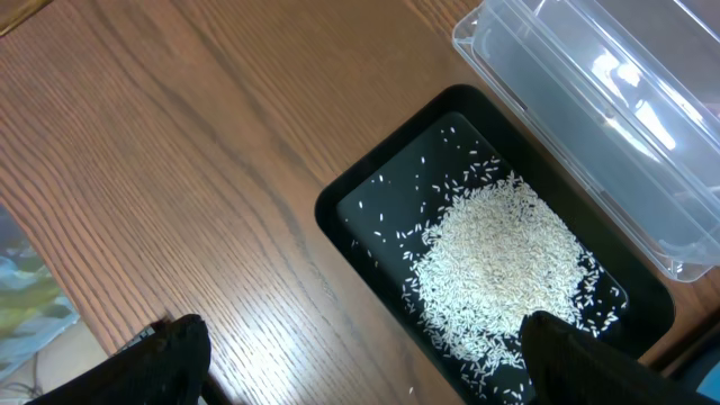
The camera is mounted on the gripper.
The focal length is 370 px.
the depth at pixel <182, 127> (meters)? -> It's 0.368m away.
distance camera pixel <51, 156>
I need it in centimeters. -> Maybe 36.8cm.
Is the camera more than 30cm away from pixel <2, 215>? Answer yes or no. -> Yes.
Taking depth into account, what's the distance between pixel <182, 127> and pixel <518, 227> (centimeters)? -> Roughly 34.4cm.
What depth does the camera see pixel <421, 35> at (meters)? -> I'd estimate 0.377m.
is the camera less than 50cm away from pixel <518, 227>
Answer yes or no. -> Yes.
